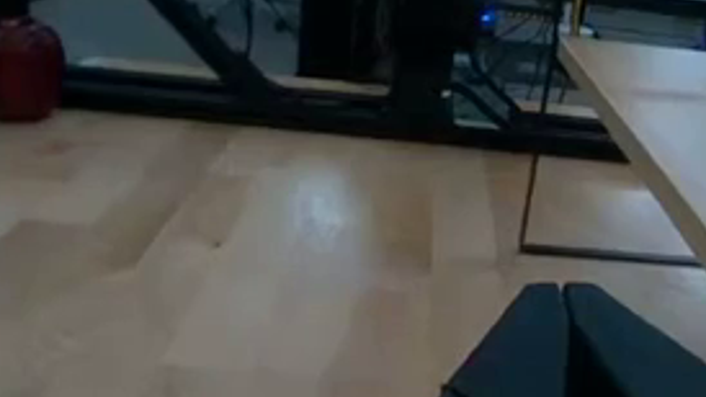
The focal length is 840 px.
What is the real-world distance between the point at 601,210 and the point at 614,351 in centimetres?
58.0

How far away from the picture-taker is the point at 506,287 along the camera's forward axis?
510 mm

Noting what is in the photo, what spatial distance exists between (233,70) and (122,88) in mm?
103

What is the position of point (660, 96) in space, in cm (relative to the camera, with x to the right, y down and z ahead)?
(14.8, -4.9, 38.7)

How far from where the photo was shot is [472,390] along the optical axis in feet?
0.24

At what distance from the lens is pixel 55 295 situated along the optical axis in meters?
0.48

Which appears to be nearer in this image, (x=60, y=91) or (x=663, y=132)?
(x=663, y=132)

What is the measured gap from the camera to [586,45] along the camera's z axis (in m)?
0.49

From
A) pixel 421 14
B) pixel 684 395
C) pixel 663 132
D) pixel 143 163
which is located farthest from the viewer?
pixel 421 14

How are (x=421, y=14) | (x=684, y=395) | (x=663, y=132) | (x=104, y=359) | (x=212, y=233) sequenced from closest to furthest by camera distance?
(x=684, y=395) < (x=663, y=132) < (x=104, y=359) < (x=212, y=233) < (x=421, y=14)

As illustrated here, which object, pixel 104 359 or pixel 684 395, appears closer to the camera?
pixel 684 395

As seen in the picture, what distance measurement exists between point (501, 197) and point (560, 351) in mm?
572

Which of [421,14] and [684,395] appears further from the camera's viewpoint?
[421,14]

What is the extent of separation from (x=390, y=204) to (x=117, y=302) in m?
0.22

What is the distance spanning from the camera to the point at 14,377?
15.99 inches

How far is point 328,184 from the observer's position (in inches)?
25.38

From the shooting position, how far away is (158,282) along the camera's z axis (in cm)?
49.5

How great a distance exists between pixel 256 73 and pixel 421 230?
0.866 ft

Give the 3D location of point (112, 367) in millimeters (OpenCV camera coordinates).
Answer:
(-110, 79, 417)

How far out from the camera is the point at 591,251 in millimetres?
562

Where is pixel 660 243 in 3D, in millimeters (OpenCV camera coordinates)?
(223, 33, 585)

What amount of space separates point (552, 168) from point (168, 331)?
389 millimetres

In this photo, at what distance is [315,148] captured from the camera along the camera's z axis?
0.72 metres
